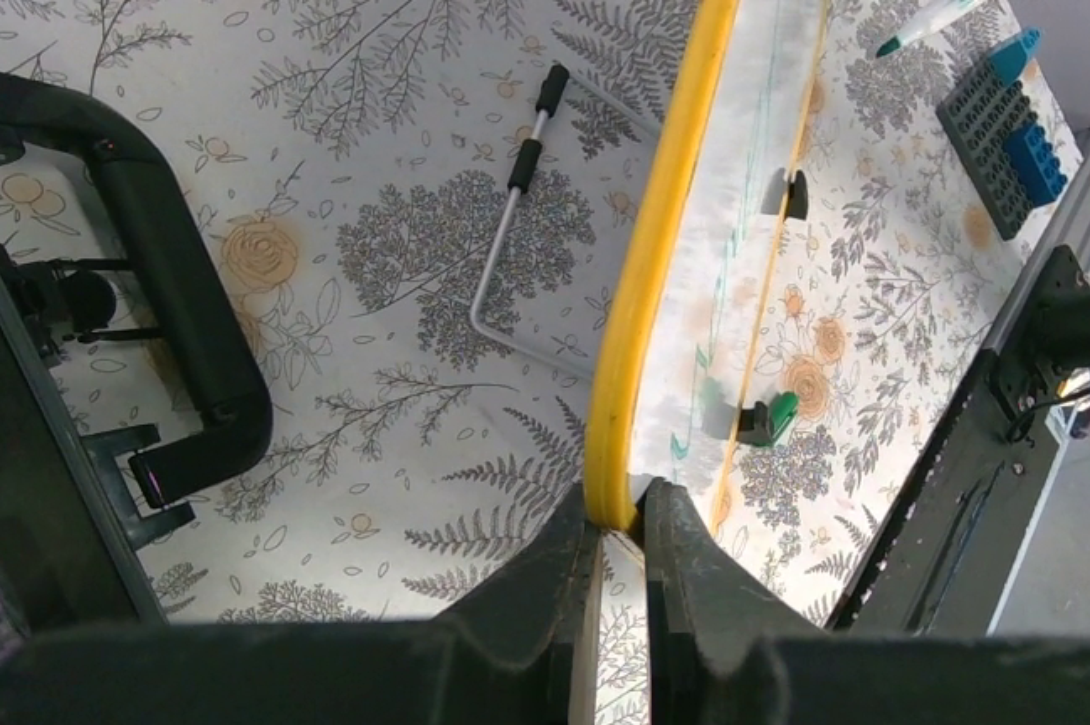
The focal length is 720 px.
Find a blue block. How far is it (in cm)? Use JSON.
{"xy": [1027, 146], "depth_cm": 60.8}
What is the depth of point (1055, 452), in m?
0.618
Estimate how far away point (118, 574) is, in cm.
20.7
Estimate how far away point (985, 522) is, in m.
0.545
